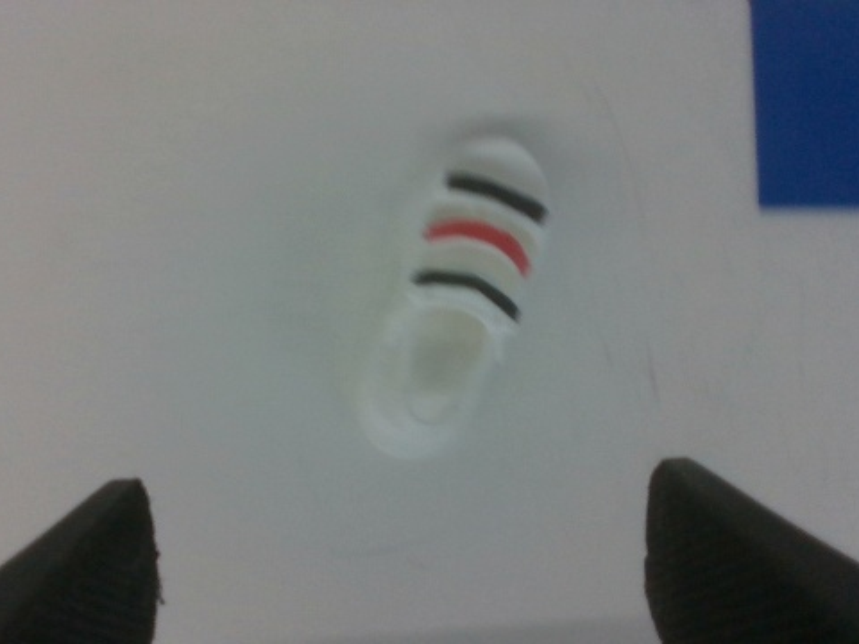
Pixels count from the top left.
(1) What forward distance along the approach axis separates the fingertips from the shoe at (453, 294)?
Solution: 0.189 meters
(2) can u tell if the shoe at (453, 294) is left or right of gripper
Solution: Right
